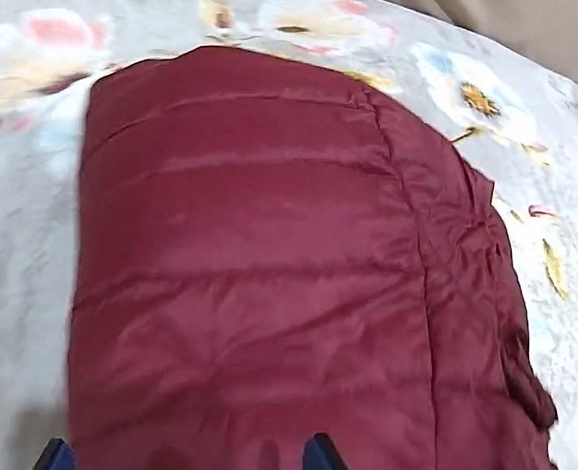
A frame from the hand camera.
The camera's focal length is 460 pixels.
**Question:** The maroon puffer jacket @ (x=284, y=321) to pixel (x=294, y=132), how far in millimeters? Number only.
**Answer:** 103

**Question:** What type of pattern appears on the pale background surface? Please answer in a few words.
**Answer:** A multicoloured floral print

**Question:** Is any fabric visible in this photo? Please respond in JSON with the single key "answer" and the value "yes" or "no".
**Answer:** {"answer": "yes"}

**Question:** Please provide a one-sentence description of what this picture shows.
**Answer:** A folded maroon quilted item, resembling a puffer jacket, lies on a pale fabric printed with flowers, with two dark tips visible at the bottom edge.

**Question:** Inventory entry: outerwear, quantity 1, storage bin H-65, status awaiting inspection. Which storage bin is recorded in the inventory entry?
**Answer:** The recorded storage bin is H-65.

**Question:** is the maroon puffer jacket @ (x=284, y=321) behind pixel (x=5, y=341) depth-wise
**Answer:** No

**Question:** Estimate depth: pixel (x=517, y=231). In millimeters, please. Number only.
**Answer:** 408

**Question:** Say the depth of pixel (x=212, y=462). In millimeters, please. Number only.
**Answer:** 136

